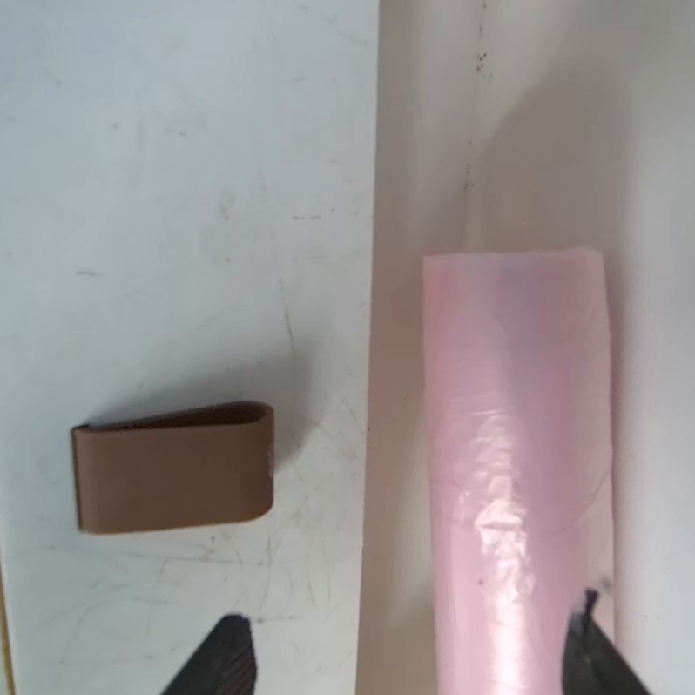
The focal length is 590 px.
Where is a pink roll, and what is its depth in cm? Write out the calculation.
Pixel: (516, 309)
Opposite edges: (432, 528), (610, 521)
Span in the image = √((610 − 432)² + (528 − 521)²) = 178 px
Actual span ≈ 4.7 cm
Distance from the camera = focal length × actual span ÷ span in the image = 590 × 4.7 ÷ 178 = 15.6 cm
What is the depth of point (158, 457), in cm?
11.3
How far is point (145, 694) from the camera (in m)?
0.13
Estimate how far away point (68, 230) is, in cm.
10.3
